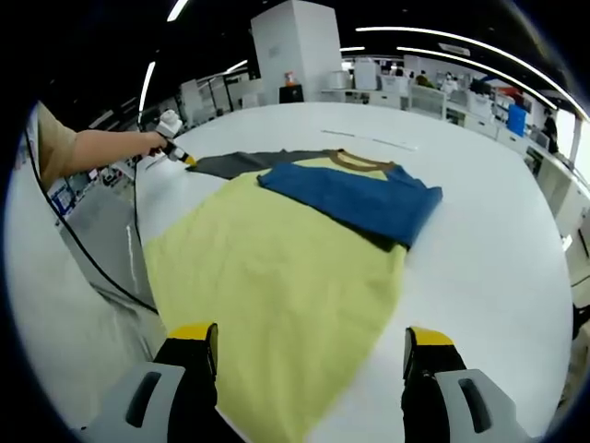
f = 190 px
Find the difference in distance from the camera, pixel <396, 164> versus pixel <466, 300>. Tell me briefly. Close to 18.0 cm.
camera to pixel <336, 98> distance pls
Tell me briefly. Looks like 243.1 cm.
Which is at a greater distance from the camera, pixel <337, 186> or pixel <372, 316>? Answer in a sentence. Pixel <337, 186> is the more distant one.
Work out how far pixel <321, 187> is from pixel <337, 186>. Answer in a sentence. It comes to 2.6 cm.
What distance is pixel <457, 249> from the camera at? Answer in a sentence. I'd estimate 18.4 cm.
